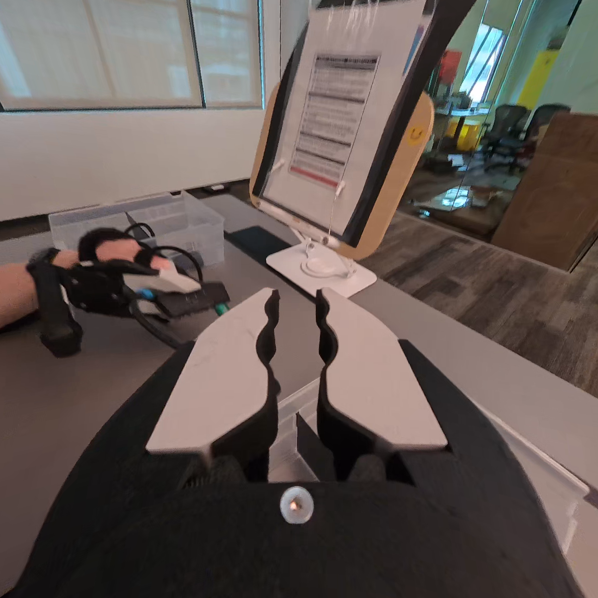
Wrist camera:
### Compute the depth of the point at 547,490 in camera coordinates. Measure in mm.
Approx. 241 mm

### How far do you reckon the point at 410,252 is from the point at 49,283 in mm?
Approx. 2320 mm

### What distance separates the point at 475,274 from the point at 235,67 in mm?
Approx. 3025 mm

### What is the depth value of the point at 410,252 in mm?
Approx. 2297 mm

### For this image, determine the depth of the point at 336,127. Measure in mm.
Approx. 454 mm

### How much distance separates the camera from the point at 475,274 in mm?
Approx. 2075 mm

